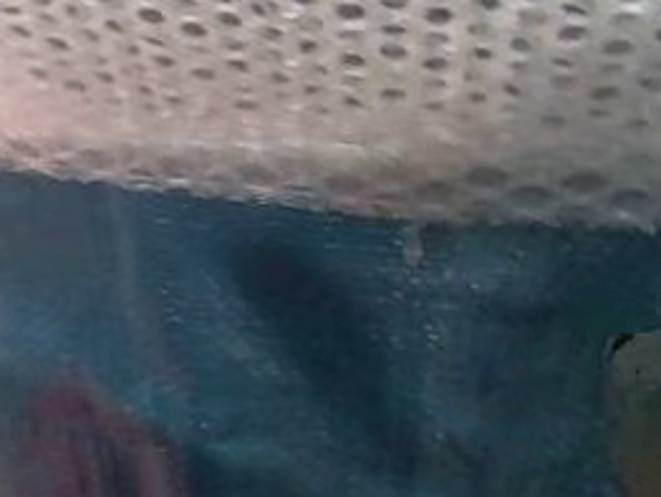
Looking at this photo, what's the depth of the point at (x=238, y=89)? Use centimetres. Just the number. 18.7
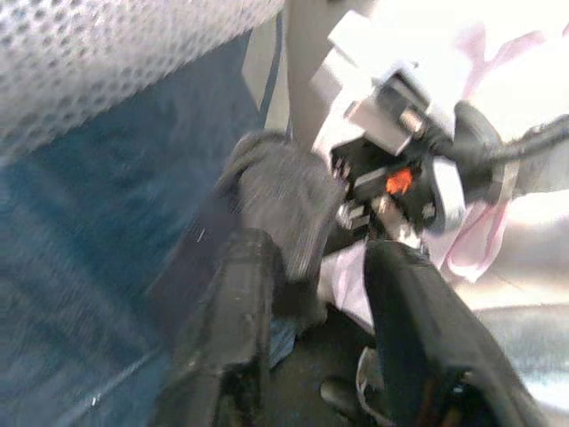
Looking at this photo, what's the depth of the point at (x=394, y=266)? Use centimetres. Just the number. 8.0
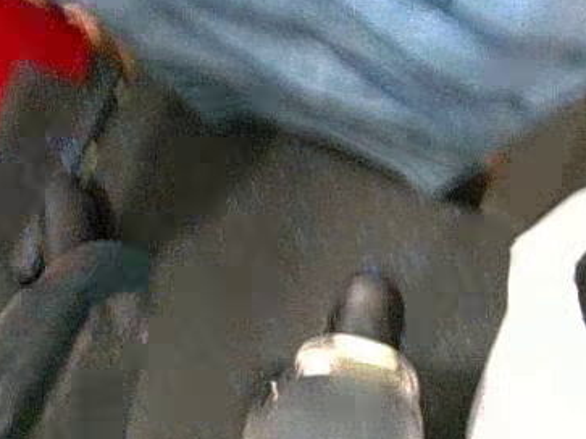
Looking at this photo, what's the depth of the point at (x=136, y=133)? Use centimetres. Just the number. 66.3
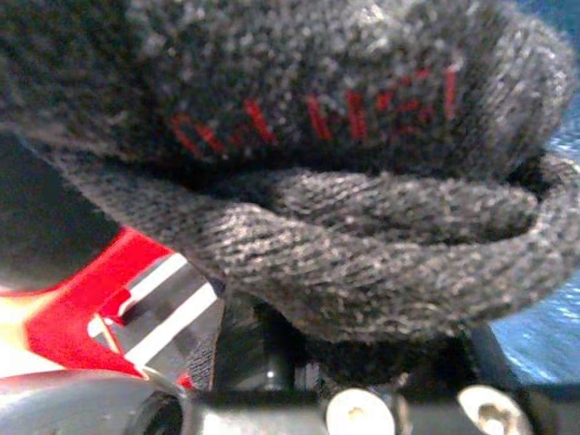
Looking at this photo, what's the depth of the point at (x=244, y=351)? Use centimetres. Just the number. 5.9
